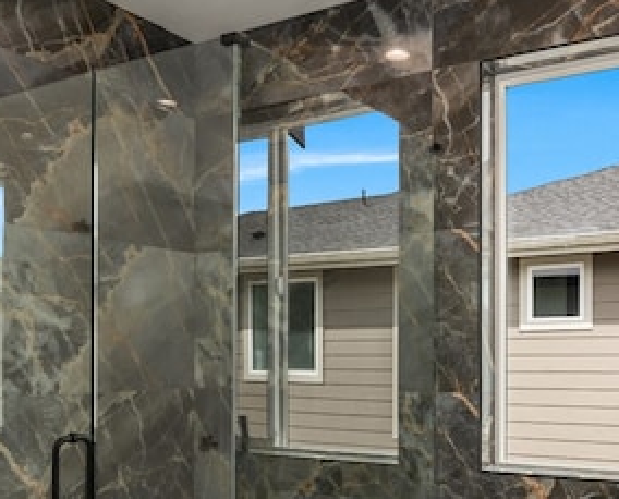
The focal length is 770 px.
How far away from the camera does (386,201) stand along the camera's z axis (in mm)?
2706

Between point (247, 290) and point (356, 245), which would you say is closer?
point (247, 290)

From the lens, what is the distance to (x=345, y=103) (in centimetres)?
260

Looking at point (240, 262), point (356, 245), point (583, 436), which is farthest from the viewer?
point (583, 436)

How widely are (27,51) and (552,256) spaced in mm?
2154

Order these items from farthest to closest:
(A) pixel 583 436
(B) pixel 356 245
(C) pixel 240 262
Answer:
(A) pixel 583 436, (B) pixel 356 245, (C) pixel 240 262

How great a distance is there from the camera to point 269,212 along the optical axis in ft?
7.15

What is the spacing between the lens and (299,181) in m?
2.32

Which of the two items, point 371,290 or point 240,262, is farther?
point 371,290

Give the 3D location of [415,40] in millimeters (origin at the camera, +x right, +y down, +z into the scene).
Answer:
(424, -801, 3144)

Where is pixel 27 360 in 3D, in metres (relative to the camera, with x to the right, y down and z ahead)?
(-0.89, 0.36, 2.55)

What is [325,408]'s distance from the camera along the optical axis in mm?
2328

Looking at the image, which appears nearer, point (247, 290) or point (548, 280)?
point (247, 290)

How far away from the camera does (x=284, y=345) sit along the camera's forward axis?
7.16 feet

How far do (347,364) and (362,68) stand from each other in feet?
4.44

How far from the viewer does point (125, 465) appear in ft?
7.31

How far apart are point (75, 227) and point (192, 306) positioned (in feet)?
1.83

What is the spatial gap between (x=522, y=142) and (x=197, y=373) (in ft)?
5.34

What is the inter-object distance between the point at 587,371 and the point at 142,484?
1890 mm

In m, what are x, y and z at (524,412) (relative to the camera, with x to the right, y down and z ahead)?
(0.89, 0.67, 3.07)

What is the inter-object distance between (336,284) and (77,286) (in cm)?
79

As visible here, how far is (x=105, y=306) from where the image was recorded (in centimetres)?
234

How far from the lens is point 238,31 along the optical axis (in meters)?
3.69
